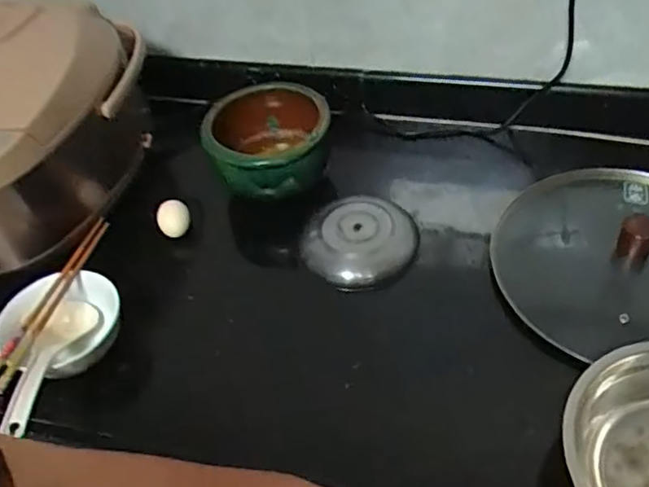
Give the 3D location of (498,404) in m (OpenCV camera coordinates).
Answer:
(0.181, 0.167, 0.620)

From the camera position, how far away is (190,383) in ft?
2.180

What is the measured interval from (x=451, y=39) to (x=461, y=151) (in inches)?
6.71

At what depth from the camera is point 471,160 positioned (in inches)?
36.29

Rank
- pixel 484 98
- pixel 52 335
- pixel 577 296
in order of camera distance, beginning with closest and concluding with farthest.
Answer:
pixel 52 335 < pixel 577 296 < pixel 484 98

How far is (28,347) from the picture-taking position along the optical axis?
2.084 feet

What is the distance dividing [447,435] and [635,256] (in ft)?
0.954

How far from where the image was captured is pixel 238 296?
2.396 ft

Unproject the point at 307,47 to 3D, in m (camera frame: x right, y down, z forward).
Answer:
(-0.024, -0.281, 0.872)

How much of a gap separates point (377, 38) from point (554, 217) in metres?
0.344

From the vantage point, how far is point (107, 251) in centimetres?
76.0

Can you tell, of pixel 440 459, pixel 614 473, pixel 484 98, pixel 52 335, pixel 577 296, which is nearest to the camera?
pixel 614 473

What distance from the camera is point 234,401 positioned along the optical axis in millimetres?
657

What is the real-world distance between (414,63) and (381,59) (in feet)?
0.159

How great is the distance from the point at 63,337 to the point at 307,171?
343 mm

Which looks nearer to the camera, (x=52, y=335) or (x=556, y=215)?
(x=52, y=335)

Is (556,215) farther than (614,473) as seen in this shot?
Yes

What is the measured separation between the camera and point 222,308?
71.6 centimetres

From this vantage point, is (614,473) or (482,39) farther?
(482,39)

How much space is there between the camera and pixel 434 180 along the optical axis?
3.158 feet

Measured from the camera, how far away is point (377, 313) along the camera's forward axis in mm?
693

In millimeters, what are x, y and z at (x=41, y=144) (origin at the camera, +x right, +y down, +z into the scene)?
(-301, -106, 665)

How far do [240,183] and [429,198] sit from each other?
0.357 m
